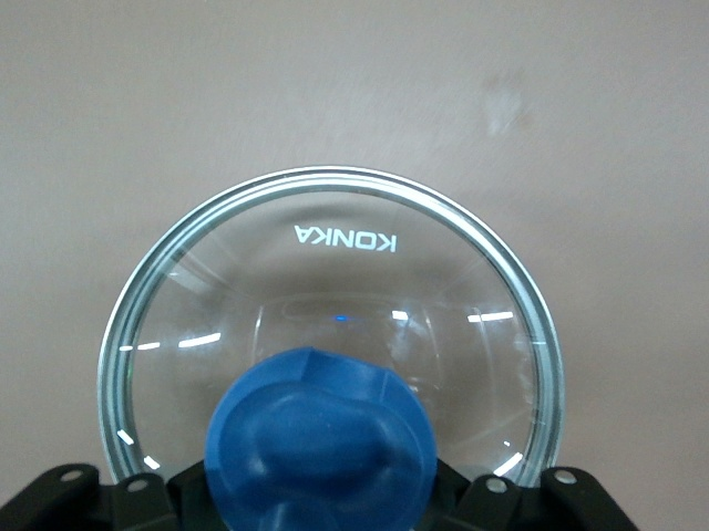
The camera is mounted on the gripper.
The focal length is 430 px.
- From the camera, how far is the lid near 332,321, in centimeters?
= 21.6
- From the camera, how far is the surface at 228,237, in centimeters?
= 20.9
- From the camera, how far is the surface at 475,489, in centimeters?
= 10.9
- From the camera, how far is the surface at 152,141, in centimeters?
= 22.1
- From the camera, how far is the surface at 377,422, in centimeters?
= 11.6
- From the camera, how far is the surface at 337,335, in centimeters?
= 21.6
